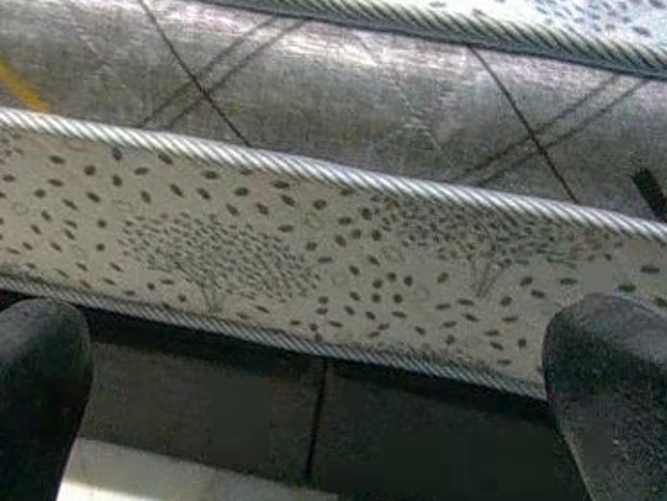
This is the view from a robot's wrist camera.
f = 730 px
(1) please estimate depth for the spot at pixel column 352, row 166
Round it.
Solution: 13 inches.
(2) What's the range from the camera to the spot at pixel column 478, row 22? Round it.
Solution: 12 inches.
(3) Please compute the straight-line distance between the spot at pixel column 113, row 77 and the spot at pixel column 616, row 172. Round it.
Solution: 9 inches.
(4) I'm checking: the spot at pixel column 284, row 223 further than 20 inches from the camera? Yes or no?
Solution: No.
